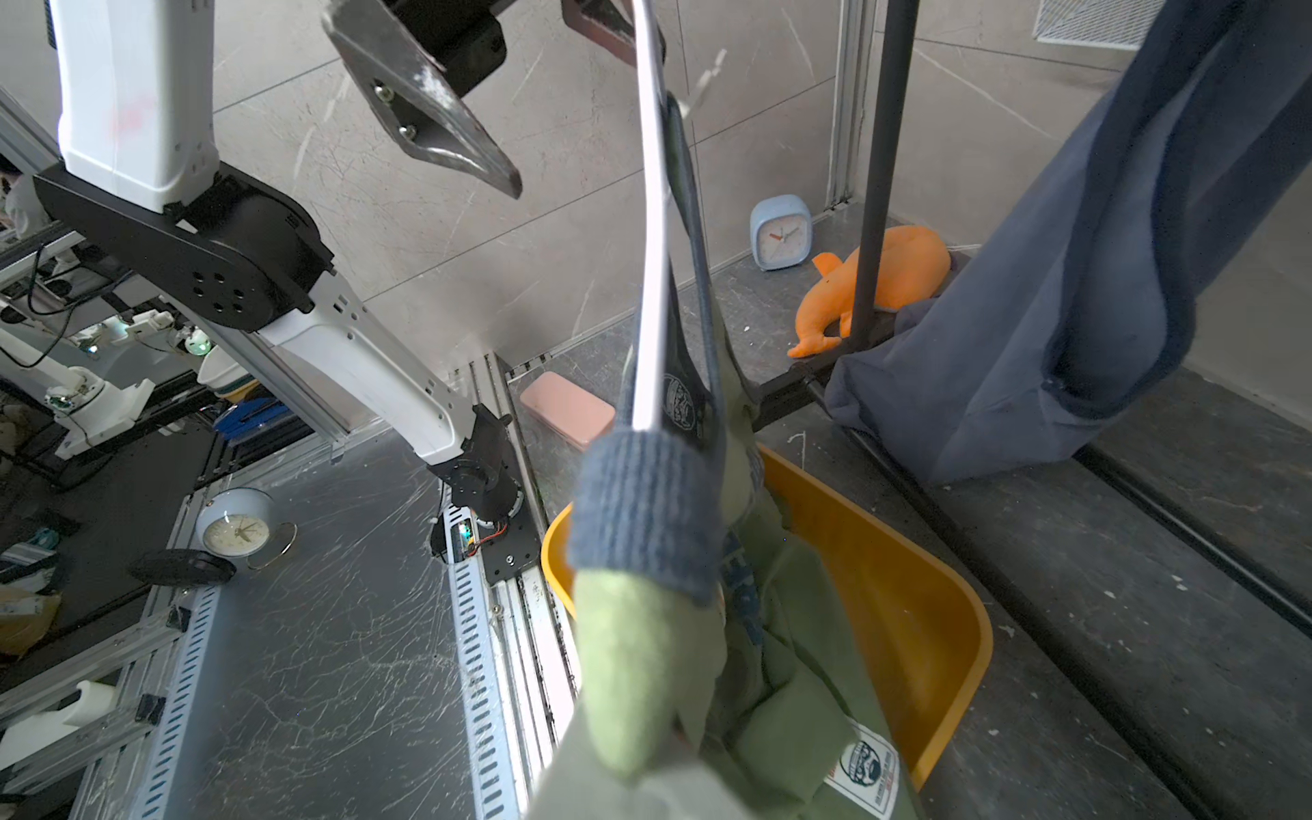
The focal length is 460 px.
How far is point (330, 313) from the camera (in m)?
0.358
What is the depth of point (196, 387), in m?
1.008
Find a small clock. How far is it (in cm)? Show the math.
Position in the image: (781, 217)
Opposite edges: (750, 238), (812, 225)
Size in pixels = √((812 - 750)² + (238 - 225)²) = 63 px
Actual size ≈ 9.7 cm
Depth = focal length × actual size / size in pixels = 460 × 9.7 / 63 = 70.8 cm
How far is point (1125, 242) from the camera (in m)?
0.193
